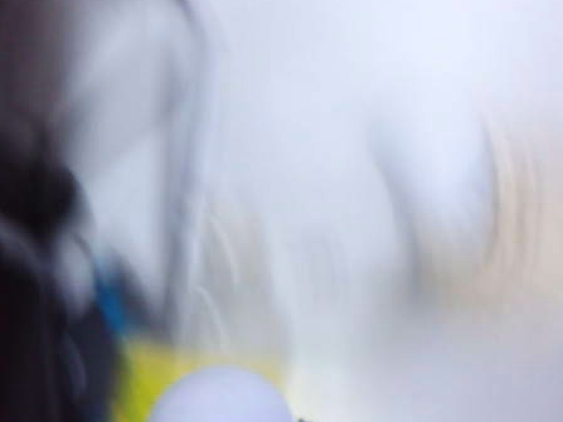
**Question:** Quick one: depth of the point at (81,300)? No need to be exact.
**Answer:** It's roughly 27 centimetres from the lens.

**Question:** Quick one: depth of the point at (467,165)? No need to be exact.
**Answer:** It's roughly 22 centimetres from the lens.

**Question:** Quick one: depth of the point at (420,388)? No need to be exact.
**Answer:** It's roughly 22 centimetres from the lens.

